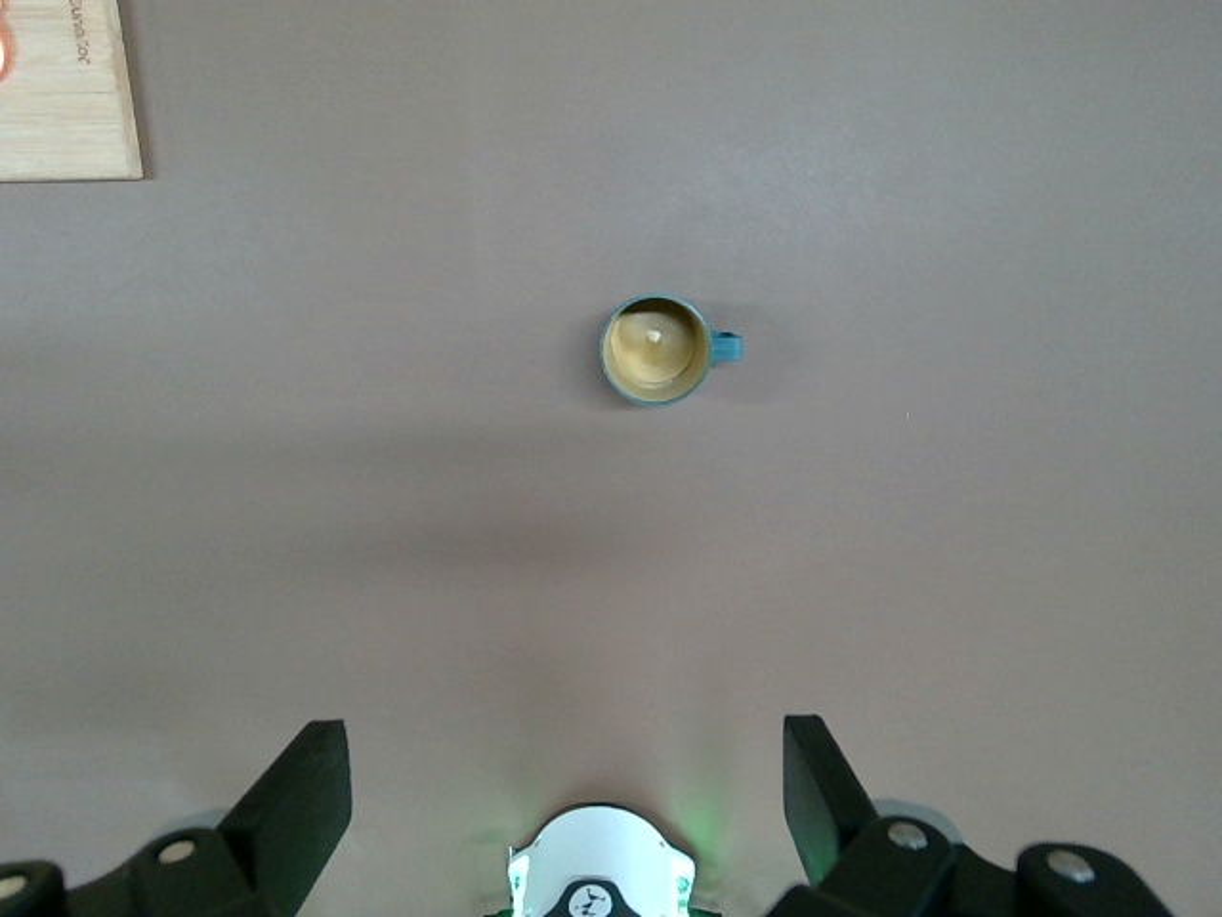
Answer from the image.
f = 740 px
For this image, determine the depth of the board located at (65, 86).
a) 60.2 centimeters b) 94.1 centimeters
a

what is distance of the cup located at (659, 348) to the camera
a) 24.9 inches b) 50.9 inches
a

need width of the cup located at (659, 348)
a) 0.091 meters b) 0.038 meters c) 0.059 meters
a

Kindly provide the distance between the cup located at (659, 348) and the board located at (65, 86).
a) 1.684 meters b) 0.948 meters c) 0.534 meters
c

